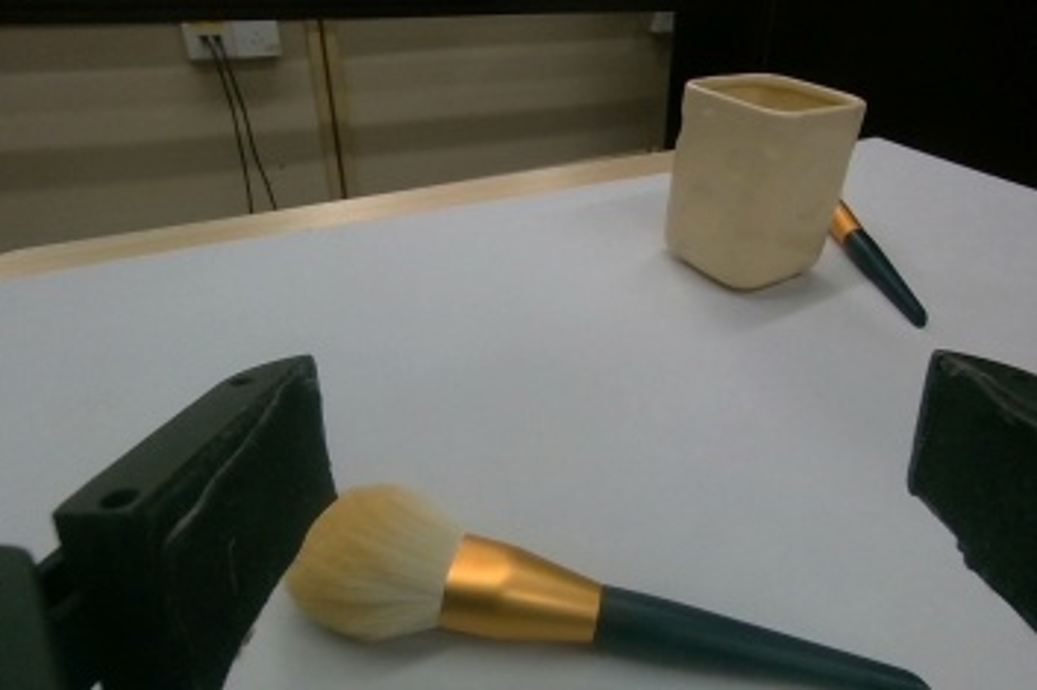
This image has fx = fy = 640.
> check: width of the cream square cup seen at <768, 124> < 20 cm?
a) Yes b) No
a) Yes
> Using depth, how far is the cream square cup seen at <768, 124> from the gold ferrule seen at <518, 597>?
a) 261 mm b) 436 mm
a) 261 mm
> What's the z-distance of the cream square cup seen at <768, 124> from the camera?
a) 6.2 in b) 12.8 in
b) 12.8 in
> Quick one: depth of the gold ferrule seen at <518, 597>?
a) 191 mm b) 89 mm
a) 191 mm
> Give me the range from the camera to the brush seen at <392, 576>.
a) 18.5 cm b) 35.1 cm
a) 18.5 cm
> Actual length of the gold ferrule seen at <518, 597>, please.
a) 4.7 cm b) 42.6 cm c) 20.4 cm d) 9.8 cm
a) 4.7 cm
